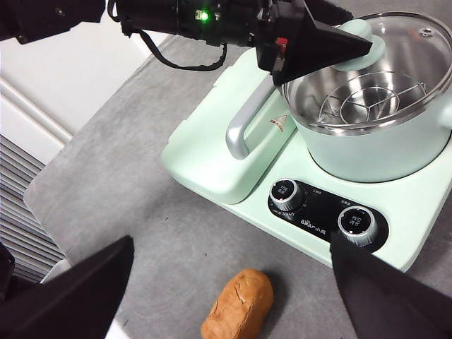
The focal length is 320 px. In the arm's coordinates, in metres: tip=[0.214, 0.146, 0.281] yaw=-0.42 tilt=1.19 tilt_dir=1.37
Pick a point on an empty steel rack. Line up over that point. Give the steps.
Empty steel rack: at (364, 98)
Going straight down, the gripper lands: below the image
Offset right in the image ≈ 0.083 m
Offset up in the image ≈ 0.221 m
Image right, in the arm's axes = (cos(yaw), sin(yaw)) = (cos(-0.42), sin(-0.42)) = (0.913, -0.408)
Image up, in the arm's axes = (-sin(yaw), cos(yaw)) = (0.408, 0.913)
Move = offset right × image right + offset up × image up = 0.083 × (0.913, -0.408) + 0.221 × (0.408, 0.913) = (0.166, 0.168) m
Target = tip + move = (0.214, 0.146) + (0.166, 0.168) = (0.380, 0.314) m
Length of the move = √(0.166² + 0.168²) = 0.236 m
Lined up before moving (within 0.02 m)? 0.236 ≥ 0.02, so no
